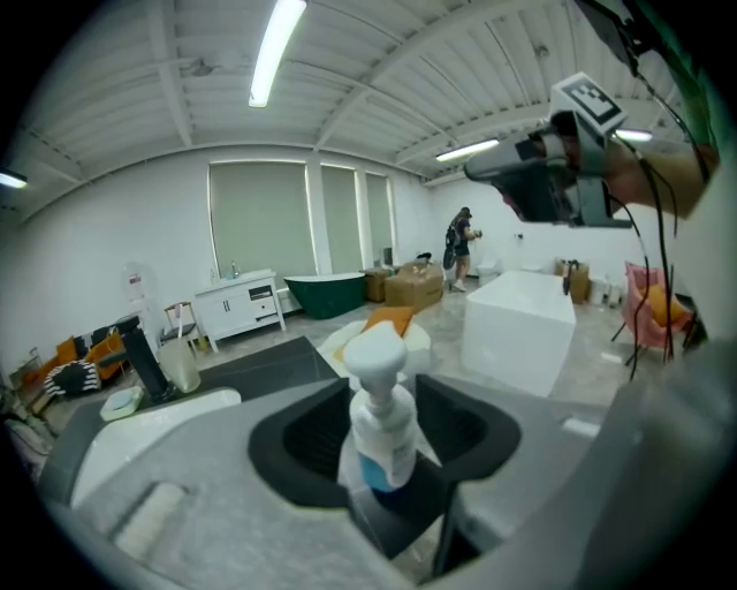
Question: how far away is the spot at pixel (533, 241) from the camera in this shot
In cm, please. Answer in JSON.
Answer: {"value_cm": 269.8}

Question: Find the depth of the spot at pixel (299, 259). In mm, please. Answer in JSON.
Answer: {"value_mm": 2657}

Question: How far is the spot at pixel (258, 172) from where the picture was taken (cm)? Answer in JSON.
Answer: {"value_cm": 198.8}

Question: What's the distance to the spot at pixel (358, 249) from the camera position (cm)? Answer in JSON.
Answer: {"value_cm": 330.4}

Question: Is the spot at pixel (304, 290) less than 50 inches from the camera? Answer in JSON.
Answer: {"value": false}

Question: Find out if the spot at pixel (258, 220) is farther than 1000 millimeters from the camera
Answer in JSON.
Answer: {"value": true}

